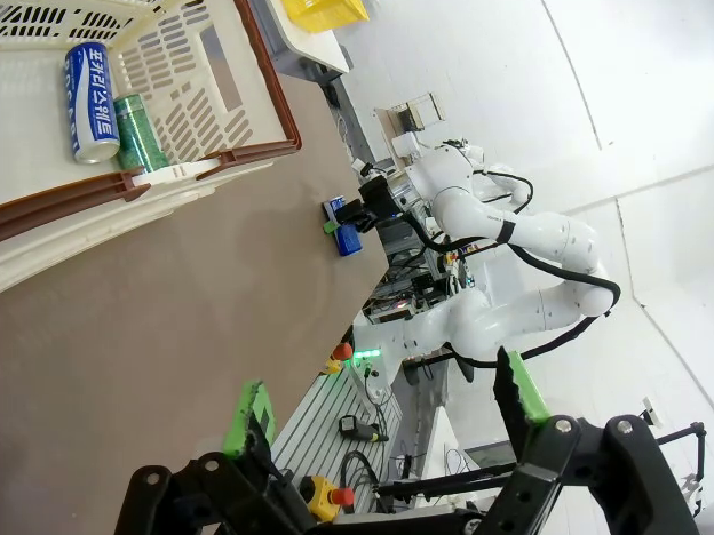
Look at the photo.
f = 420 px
camera range to the green can near (137, 132): 400 millimetres
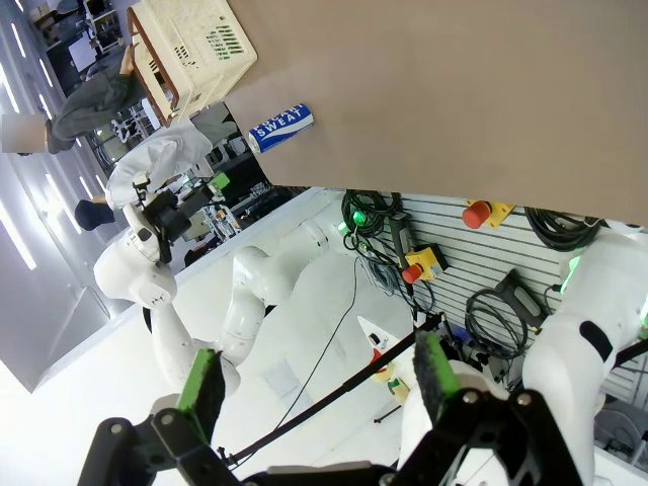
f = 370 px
camera range to the blue can near (281, 126): 682 millimetres
